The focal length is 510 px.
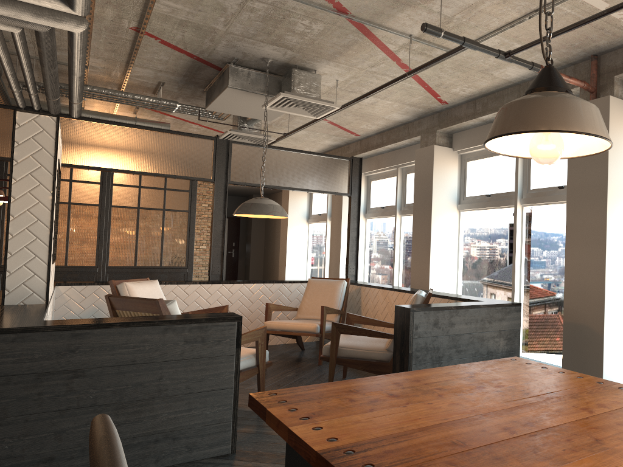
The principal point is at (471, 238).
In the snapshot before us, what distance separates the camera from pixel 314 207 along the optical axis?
11.2m

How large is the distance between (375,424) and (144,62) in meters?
5.42

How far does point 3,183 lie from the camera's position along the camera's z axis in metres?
6.28

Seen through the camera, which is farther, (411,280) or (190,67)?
(411,280)

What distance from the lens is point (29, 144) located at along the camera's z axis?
11.1 ft

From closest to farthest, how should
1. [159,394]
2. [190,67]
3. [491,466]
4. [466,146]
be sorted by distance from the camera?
1. [491,466]
2. [159,394]
3. [190,67]
4. [466,146]

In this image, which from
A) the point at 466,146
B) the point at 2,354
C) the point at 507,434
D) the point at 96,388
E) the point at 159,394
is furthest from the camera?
the point at 466,146

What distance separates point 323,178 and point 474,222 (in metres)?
2.66

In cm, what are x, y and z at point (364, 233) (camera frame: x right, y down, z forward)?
(-193, -10, 909)

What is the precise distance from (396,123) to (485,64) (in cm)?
266

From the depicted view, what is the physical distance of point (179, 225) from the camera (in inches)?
295

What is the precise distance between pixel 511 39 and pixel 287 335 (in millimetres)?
4142

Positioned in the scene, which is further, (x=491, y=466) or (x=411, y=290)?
(x=411, y=290)

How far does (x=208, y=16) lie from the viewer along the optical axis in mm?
4071

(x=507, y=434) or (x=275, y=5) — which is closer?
(x=507, y=434)

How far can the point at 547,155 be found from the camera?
1.40 meters

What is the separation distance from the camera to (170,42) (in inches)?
182

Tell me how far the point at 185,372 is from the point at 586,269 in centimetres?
315

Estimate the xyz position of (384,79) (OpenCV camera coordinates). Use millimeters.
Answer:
(-952, -1710, 5452)

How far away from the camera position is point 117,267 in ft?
23.0

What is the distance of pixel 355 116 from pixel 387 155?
136 cm

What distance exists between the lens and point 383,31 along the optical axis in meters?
4.25

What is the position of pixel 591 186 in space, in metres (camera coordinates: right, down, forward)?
(1.06, -0.47, 4.52)
